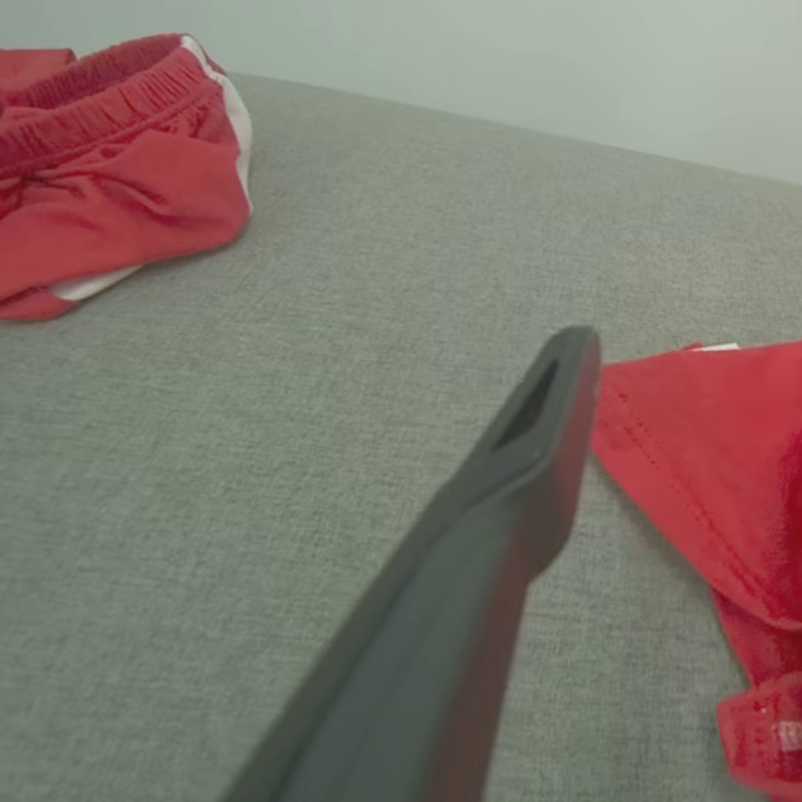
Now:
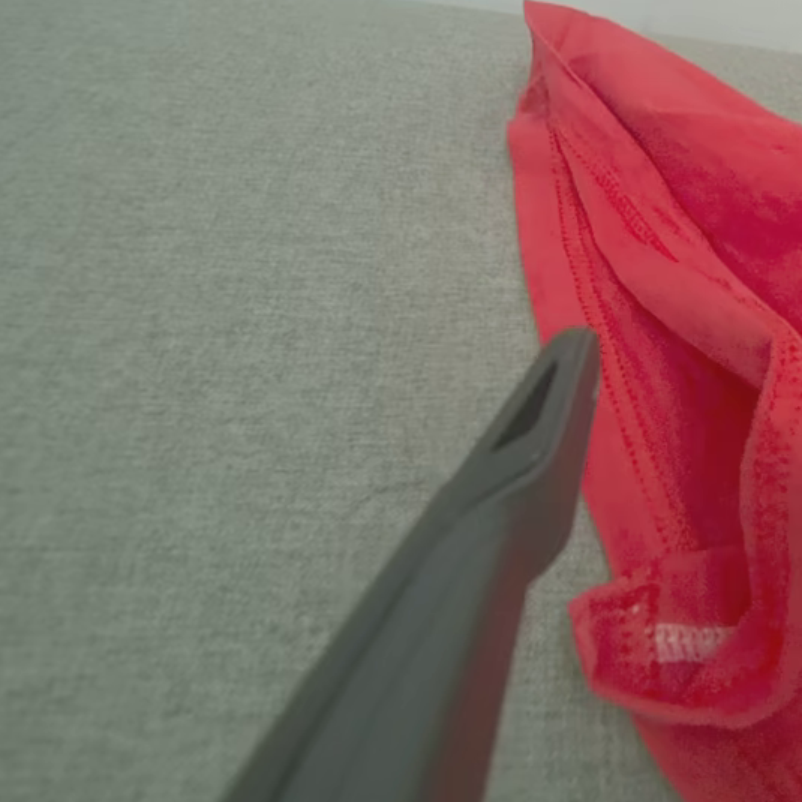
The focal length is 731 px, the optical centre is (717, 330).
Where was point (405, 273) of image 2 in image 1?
[622, 276]
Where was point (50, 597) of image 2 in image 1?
[466, 388]
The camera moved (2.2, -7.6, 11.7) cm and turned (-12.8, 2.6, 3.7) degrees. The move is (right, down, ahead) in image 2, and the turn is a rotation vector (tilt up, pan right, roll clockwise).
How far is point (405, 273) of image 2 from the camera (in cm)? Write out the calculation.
Match in image 1: (622, 276)
Lens distortion: small
With the camera's turn undone = (622, 276) rotated by (12.8, -2.6, -3.7) degrees = (574, 113)
Disparity in x = 574 - 405 = 169 px
Pixels from centre = 574 - 717 = -143 px
Depth = (focal length × move right - pixels from centre × move ahead) / disparity = (731 × 2.2 - (-143) × 11.7) / 169 = (1608.2 - (-1673.1)) / 169 = 3281.3 / 169 = 19.4 cm
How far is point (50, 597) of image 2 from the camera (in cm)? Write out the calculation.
Match in image 1: (466, 388)
Lens distortion: too large to triangulate
Depth ≈ 12.3 cm
